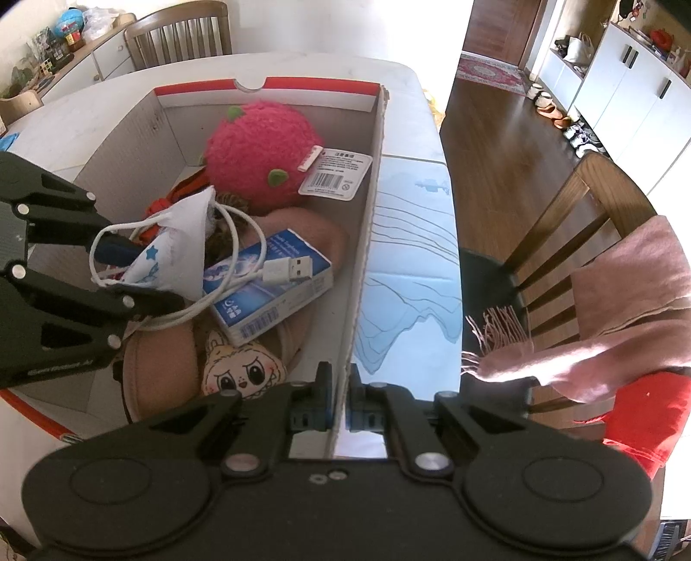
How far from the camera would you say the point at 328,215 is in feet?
0.785

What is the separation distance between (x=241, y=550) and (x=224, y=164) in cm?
22.9

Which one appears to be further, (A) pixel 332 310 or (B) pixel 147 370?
(A) pixel 332 310

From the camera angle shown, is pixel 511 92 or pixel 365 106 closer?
pixel 365 106

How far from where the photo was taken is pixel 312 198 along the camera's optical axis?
236 millimetres

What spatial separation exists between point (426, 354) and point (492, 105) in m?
2.166

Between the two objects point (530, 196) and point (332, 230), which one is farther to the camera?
point (530, 196)

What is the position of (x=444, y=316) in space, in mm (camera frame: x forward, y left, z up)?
(247, -82, -16)

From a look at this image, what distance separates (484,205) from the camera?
1260 millimetres

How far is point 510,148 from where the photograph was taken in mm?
1480

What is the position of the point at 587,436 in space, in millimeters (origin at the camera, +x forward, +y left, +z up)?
(336, -359, -204)

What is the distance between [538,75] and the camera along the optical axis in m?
1.889

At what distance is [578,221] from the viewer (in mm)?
1277

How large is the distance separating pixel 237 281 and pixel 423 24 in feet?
4.002

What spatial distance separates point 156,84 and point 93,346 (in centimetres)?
55.6

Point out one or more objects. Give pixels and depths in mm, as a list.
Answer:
- light-blue patterned sheet [410, 259]: 268 mm
- white bench [302, 65]: 419 mm

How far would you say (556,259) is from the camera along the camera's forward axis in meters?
0.508

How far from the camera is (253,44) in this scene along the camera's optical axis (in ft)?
3.039
